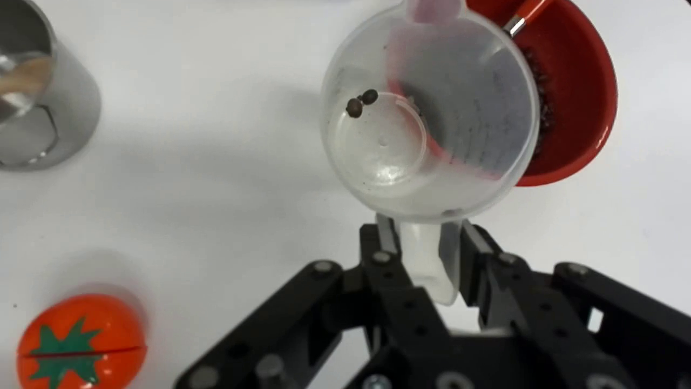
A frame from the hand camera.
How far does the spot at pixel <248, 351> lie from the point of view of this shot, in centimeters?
8.9 centimeters.
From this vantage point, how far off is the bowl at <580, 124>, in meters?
0.278 meters.
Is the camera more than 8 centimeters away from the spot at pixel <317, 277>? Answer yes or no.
Yes.
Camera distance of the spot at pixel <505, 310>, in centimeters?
11.0 centimeters.
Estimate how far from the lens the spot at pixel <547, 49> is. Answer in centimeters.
31.3 centimeters.
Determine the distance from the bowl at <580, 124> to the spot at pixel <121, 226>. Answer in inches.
12.7 inches.
